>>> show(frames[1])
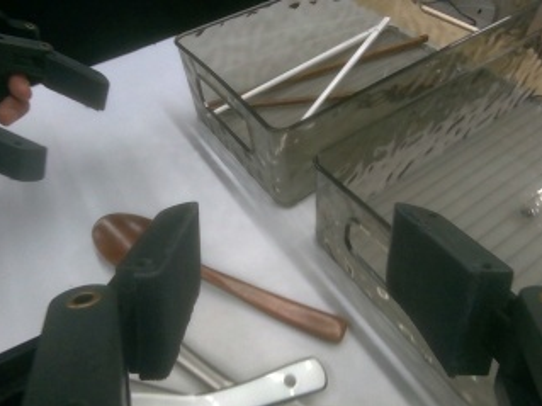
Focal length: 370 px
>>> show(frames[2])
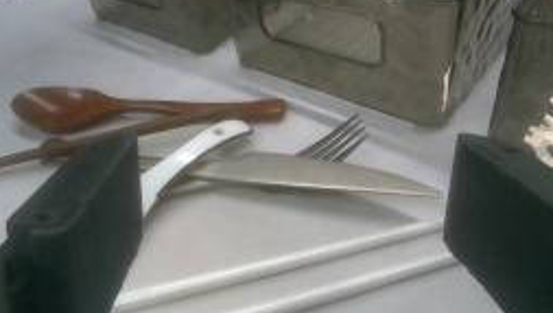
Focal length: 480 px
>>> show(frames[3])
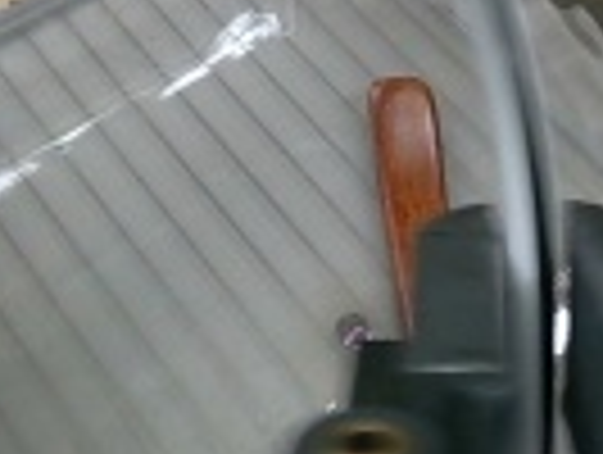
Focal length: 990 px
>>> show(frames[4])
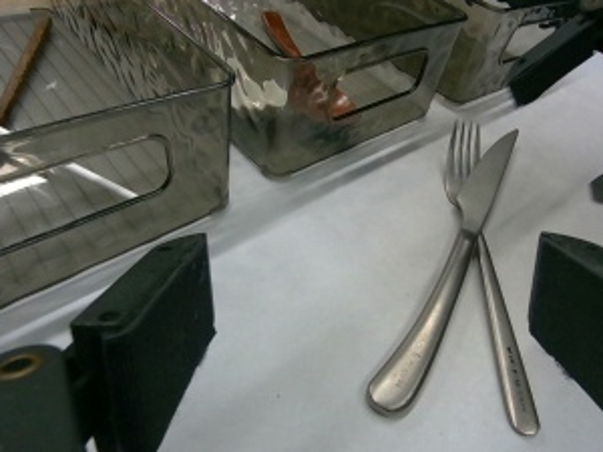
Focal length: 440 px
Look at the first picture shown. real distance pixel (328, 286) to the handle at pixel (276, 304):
3.7 cm.
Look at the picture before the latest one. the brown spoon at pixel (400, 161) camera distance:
22.4 cm.
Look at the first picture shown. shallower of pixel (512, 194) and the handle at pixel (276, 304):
The handle at pixel (276, 304).
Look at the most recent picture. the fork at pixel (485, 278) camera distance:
22.4 cm.
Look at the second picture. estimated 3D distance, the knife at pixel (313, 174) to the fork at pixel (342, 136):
4.5 cm.
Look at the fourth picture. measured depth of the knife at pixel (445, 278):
21.5 cm.
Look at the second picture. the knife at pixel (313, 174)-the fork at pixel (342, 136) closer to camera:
The knife.
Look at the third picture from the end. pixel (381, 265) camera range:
20.8 cm.
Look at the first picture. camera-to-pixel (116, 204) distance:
29.3 cm.
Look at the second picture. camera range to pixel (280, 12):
28.1 cm.
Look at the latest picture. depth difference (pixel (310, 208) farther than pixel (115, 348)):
18.2 cm.
